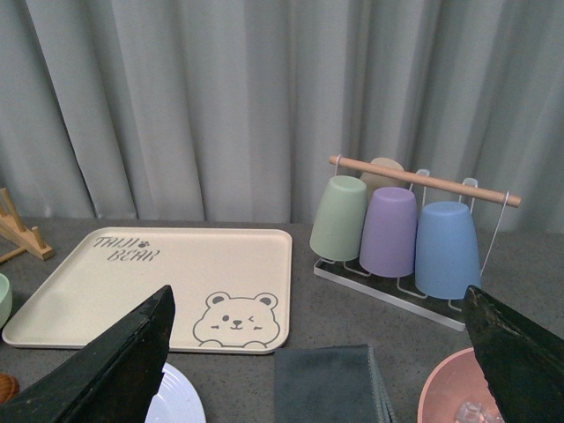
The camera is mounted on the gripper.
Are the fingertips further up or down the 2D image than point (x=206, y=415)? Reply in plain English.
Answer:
The fingertips are further up in the 2D image.
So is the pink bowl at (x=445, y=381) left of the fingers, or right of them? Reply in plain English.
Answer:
My answer: right.
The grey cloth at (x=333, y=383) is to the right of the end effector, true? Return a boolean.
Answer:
True
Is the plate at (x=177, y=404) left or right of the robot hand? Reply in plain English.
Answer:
The answer is left.
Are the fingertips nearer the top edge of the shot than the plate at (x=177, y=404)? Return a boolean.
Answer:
True.
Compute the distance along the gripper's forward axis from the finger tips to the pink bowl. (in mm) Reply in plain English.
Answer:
Around 123 mm forward.
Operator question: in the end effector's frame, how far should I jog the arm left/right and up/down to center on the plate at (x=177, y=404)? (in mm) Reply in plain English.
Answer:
Aligning the claw with the plate at (x=177, y=404) in the gripper's own frame takes 114 mm left and 271 mm down.
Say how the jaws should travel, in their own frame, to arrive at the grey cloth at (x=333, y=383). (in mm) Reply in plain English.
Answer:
Move 48 mm right, 286 mm down and 167 mm forward.
